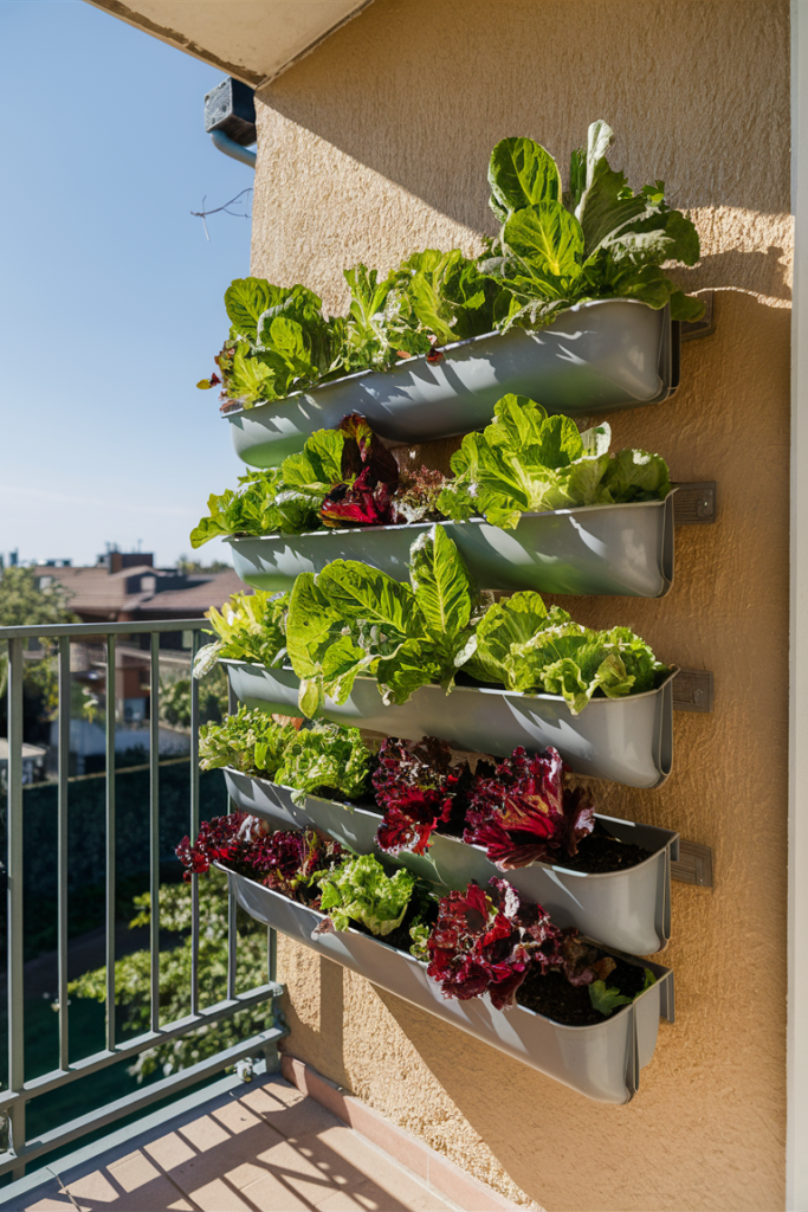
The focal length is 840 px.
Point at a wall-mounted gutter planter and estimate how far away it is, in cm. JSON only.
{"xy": [504, 1031], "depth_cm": 128.6}
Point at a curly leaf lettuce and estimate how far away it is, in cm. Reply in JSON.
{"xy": [544, 468], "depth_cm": 121.4}
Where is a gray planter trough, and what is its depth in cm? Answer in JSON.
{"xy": [498, 722], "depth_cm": 128.2}
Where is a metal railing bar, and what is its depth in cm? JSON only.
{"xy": [64, 843], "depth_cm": 183.1}
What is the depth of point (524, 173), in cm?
124.5
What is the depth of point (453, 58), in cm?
171.8
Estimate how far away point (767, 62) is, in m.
1.23
